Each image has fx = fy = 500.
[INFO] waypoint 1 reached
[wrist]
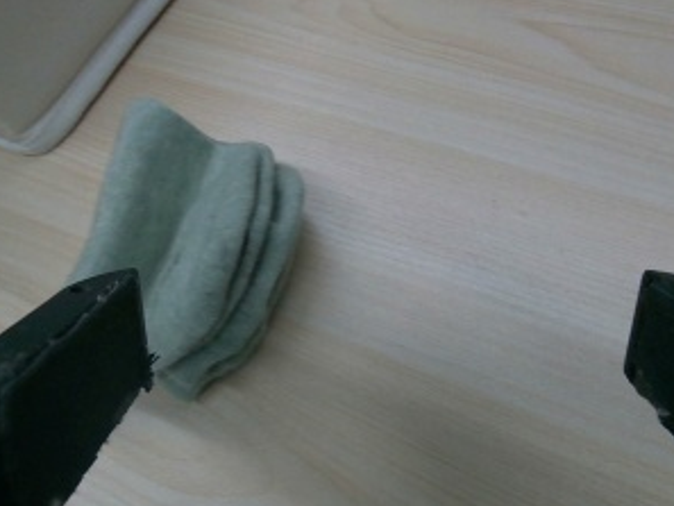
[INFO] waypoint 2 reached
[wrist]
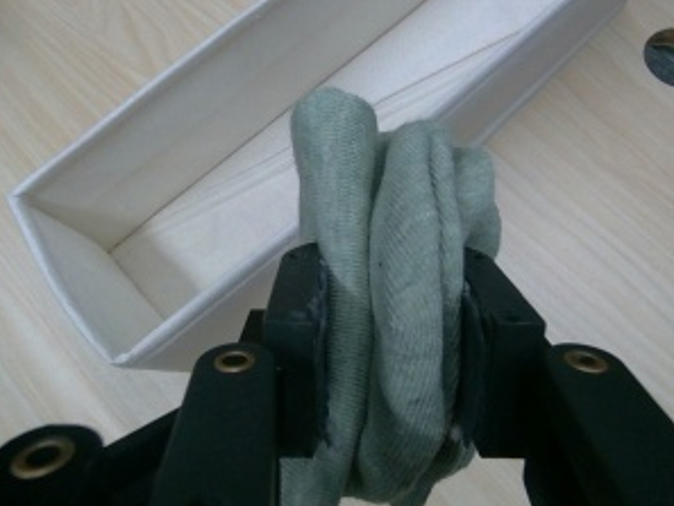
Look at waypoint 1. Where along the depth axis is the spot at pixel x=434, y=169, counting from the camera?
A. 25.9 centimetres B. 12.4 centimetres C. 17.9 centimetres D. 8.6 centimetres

C

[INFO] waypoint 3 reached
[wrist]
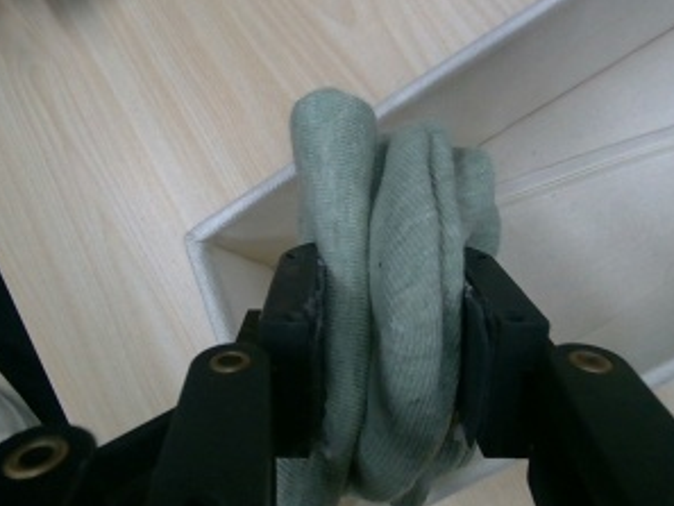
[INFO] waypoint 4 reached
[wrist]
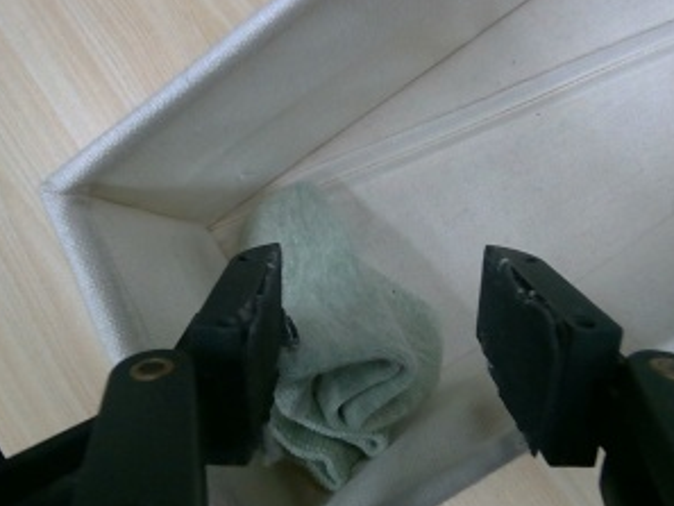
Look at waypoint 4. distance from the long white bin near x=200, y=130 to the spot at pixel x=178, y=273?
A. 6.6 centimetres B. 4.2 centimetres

B

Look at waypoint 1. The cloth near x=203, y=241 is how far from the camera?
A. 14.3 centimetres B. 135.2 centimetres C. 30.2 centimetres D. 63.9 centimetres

A

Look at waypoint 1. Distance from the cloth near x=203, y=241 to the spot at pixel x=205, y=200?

1.5 centimetres

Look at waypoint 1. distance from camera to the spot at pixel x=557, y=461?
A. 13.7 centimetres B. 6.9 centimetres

A

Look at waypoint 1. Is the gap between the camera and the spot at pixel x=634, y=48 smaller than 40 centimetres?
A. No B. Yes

B

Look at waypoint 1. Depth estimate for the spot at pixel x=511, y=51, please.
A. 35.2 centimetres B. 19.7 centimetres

B

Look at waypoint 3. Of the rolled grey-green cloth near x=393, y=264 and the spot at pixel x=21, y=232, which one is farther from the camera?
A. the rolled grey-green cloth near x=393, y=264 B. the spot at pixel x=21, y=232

B

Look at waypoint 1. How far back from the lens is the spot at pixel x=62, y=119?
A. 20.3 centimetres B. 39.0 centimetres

A

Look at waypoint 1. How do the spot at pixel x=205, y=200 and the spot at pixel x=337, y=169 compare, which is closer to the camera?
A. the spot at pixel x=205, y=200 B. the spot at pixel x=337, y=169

A

